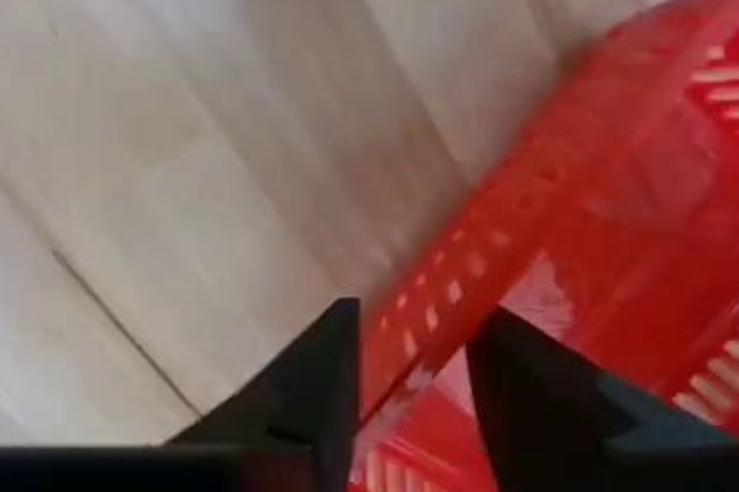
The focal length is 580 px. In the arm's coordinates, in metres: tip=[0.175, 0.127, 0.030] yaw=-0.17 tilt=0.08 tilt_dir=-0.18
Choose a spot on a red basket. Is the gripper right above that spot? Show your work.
Red basket: pixel (704, 202)
Where the gripper would land: (422, 320)
Error right in the image ≈ 0.076 m
Error up in the image ≈ 0.013 m
Image right, in the arm's axes = (cos(yaw), sin(yaw)) = (cos(-0.17), sin(-0.17)) = (0.986, -0.169)
Image up, in the arm's axes = (-sin(yaw), cos(yaw)) = (0.169, 0.986)
Move = error right × image right + error up × image up = 0.076 × (0.986, -0.169) + 0.013 × (0.169, 0.986) = (0.077, 0.000) m
Target = tip + move = (0.175, 0.127) + (0.077, 0.000) = (0.252, 0.127) m
Length of the move = √(0.077² + 0.000²) = 0.077 m
Lined up (within 0.02 m)? 0.077 ≥ 0.02, so no
